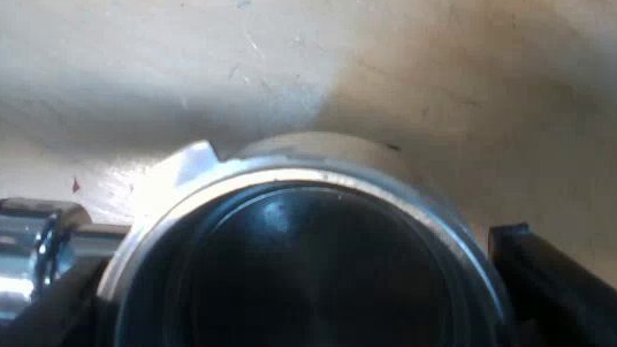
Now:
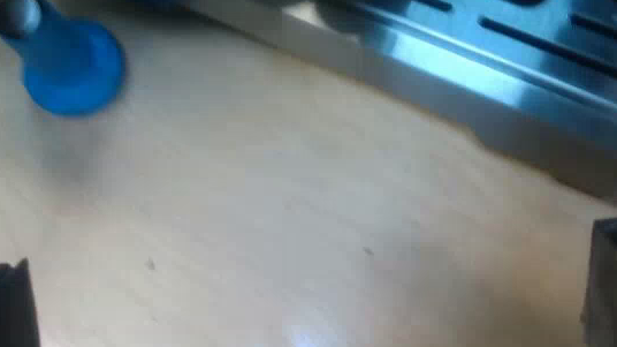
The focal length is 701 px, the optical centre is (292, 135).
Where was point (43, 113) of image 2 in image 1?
out of view
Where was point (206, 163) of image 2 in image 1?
[136, 30]
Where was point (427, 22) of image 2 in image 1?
out of view
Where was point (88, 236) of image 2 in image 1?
out of view
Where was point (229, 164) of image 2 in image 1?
[172, 29]
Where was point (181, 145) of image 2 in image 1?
[93, 5]
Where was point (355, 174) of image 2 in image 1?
[373, 30]
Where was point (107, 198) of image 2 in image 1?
[1, 97]
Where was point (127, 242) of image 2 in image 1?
[42, 160]
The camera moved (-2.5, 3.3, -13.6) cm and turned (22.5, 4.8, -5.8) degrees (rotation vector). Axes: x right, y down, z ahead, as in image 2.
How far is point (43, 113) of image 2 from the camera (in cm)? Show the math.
In image 1: out of view, so can't triangulate
Depth ≈ 36.0 cm
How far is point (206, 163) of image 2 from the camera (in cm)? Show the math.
In image 1: (136, 30)
Lens distortion: small
Without the rotation = (136, 30) rotated by (-22.5, -4.8, 5.8) degrees = (67, 291)
Parallax in x = 67 - 206 = -139 px
Pixels from centre = 67 - 292 = -225 px
Depth = (focal length · move right - pixels from centre · move ahead) / parallax = (701 · (-2.5) - (-225) · (-13.6)) / (-139) = (-1752.5 - 3060) / (-139) = -4812.5 / (-139) = 34.6 cm
